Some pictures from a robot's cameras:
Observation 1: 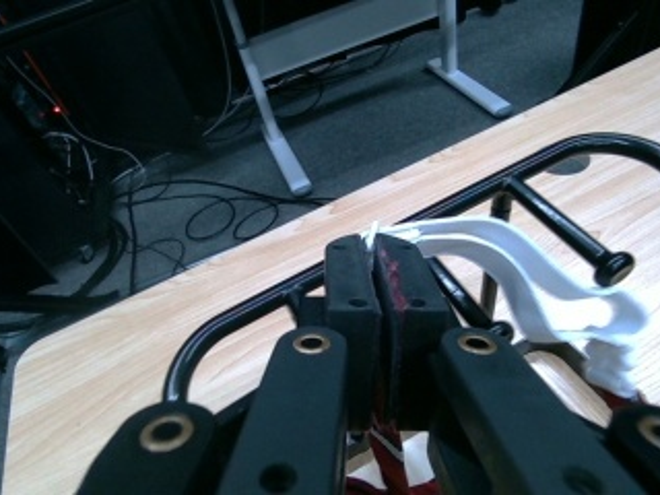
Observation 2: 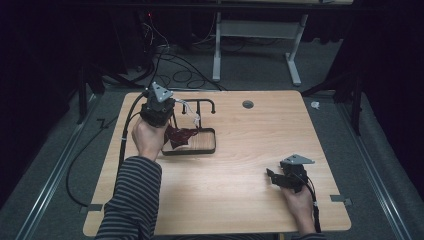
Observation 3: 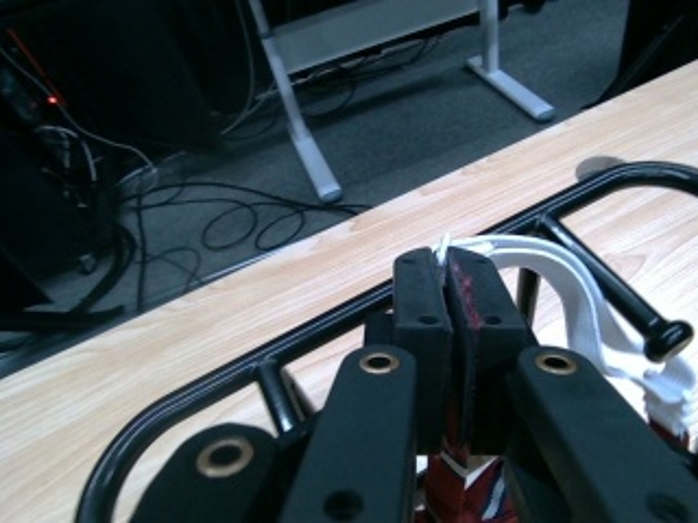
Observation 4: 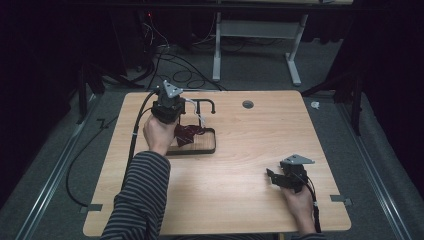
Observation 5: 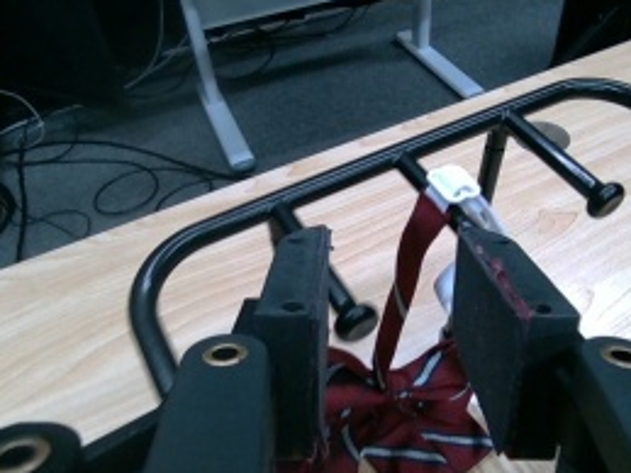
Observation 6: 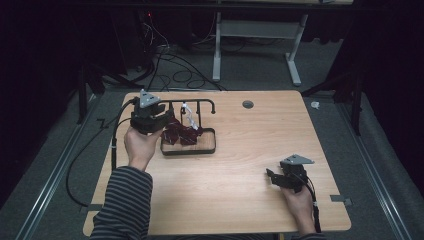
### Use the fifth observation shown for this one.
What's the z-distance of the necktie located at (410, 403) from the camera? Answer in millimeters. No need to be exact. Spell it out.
Two hundred sixty-two millimetres.

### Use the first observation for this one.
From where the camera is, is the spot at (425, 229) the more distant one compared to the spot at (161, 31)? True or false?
False.

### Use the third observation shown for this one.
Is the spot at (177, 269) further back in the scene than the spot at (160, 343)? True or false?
True.

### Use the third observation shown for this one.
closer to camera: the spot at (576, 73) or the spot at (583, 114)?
The spot at (583, 114).

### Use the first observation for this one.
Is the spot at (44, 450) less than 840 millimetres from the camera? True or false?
True.

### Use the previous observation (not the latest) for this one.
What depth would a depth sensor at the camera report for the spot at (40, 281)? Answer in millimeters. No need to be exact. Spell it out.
Four hundred eight millimetres.

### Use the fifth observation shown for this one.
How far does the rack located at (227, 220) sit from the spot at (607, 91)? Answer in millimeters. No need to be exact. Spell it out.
One hundred forty-five millimetres.

